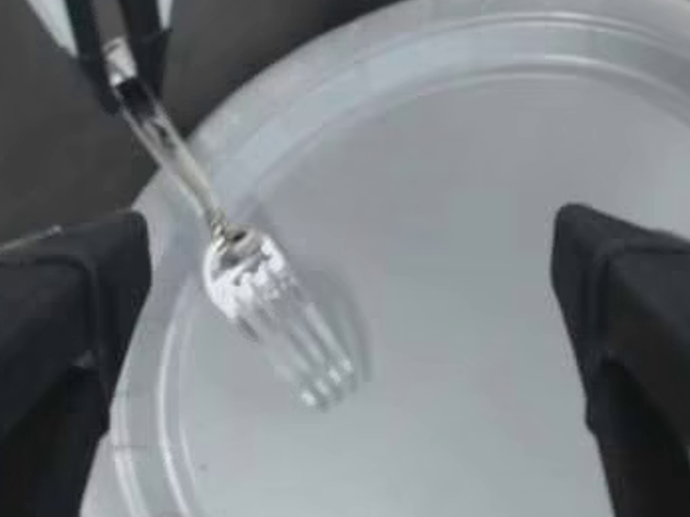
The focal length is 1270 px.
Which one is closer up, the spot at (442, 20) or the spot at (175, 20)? The spot at (442, 20).
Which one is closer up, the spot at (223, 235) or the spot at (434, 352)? The spot at (434, 352).
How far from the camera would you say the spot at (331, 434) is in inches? 15.2 inches.
